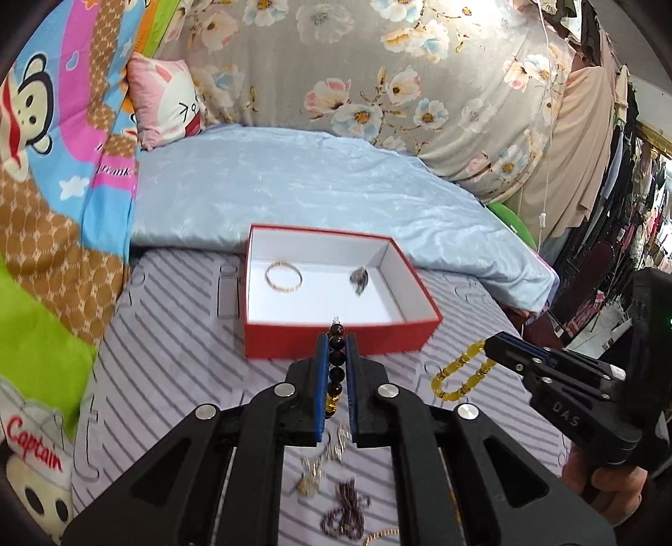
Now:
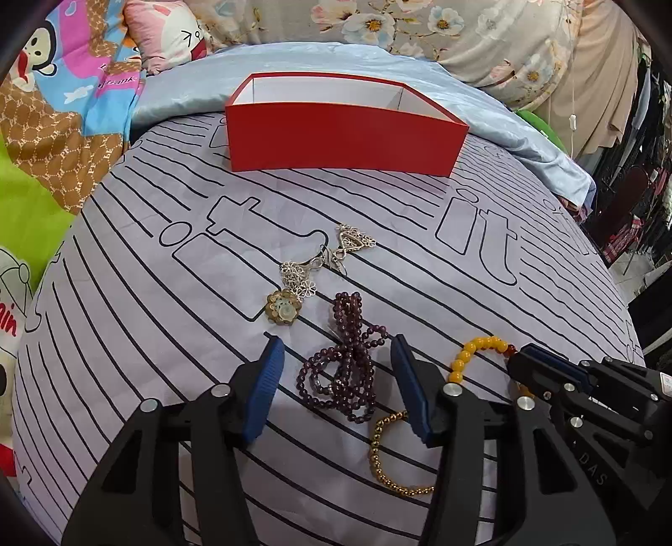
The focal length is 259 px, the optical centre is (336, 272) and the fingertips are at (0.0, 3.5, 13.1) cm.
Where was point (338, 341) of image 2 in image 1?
[342, 504]
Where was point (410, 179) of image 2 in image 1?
[388, 363]
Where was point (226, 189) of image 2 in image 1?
[245, 383]
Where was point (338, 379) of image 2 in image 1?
[344, 522]
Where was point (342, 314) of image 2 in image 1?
[344, 492]
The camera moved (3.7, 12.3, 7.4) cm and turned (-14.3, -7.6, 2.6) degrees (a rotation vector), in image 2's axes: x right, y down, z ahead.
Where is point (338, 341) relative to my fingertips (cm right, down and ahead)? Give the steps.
Match in image 1: (342, 504)
Lens distortion: too large to triangulate
Depth ~ 13.2 cm
Right of the camera = (x - centre x) * depth / focal length = (338 - 336) * 13.2 / 259 = 0.1 cm
Down from the camera = (y - centre y) * depth / focal length = (341 - 272) * 13.2 / 259 = 3.5 cm
From the fingertips = (right, down, depth) - fingertips = (0.1, 3.5, 13.2) - (0.0, 3.5, 13.1) = (0.1, 0.0, 0.1) cm
Between the fingers? yes
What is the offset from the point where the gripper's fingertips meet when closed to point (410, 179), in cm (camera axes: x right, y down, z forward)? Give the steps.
Match in image 1: (388, 363)
Lens distortion: too large to triangulate
Depth ~ 23.6 cm
Right of the camera ~ 7.4 cm
Down from the camera ~ -9.2 cm
From the fingertips = (right, down, depth) - fingertips = (7.4, -9.2, 23.6) - (0.0, 3.5, 13.1) = (7.4, -12.7, 10.5) cm
Between the fingers? no
